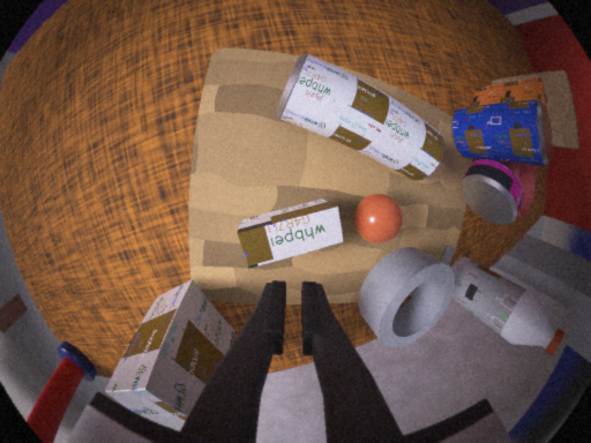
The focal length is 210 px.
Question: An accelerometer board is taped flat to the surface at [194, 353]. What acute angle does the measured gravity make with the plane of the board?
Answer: 0 deg

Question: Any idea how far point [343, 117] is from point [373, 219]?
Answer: 3.1 inches

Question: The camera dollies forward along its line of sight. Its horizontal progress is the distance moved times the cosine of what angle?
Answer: 72 deg

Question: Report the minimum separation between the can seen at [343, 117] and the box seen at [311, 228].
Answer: 1.8 inches

